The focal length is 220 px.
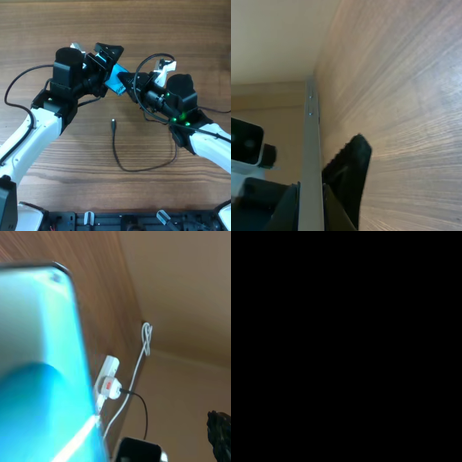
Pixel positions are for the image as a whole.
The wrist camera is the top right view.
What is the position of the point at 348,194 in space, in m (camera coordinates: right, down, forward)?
(0.001, 0.044, 0.121)

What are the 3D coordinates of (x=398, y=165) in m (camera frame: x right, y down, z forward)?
(0.082, 0.081, 0.371)

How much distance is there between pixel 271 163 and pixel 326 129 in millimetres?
568

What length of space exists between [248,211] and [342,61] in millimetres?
474

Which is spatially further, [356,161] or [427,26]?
[427,26]

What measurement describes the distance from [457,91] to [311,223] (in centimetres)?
23.5

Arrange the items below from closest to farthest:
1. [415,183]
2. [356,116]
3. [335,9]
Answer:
[415,183] → [356,116] → [335,9]

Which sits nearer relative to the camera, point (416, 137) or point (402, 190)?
point (416, 137)

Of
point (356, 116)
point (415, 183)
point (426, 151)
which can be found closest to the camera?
point (426, 151)

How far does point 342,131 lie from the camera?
23.94 inches

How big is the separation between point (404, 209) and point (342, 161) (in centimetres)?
27.9

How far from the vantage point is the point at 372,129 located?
1.461 ft

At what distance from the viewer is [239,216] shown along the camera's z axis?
135 millimetres

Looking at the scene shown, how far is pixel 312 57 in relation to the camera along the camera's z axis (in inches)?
29.46

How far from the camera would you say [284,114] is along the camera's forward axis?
0.864 meters

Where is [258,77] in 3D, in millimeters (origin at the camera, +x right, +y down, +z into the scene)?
(-343, -148, 806)

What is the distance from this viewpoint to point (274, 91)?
0.875 m

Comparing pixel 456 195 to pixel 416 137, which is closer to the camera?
pixel 456 195

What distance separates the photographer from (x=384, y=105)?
1.300 feet

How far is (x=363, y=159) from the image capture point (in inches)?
4.81

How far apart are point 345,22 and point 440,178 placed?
396 mm

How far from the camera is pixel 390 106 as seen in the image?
376mm

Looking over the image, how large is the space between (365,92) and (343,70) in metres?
0.135
